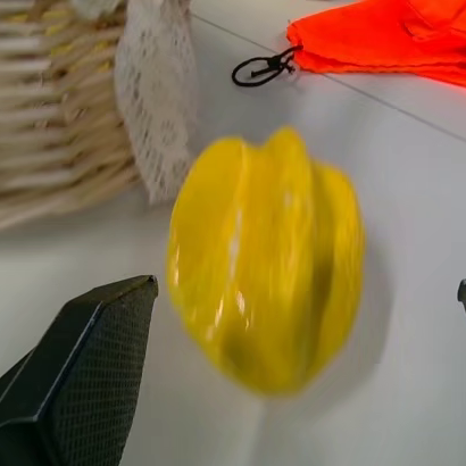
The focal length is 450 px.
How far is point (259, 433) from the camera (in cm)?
16.3
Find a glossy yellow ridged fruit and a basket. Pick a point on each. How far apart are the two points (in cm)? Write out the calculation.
Glossy yellow ridged fruit: pixel (267, 239), depth ≈ 14.4 cm
Basket: pixel (17, 139), depth ≈ 15.4 cm
Difference across the image ≈ 9.3 cm
Depth difference = 15.4 - 14.4 = 1.0 cm
Straight-line distance = sqrt(difference across the image^2 + depth difference^2) = sqrt(9.3^2 + 1.0^2) = 9.4 cm
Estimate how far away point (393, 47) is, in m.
0.32
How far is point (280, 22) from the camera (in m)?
0.35
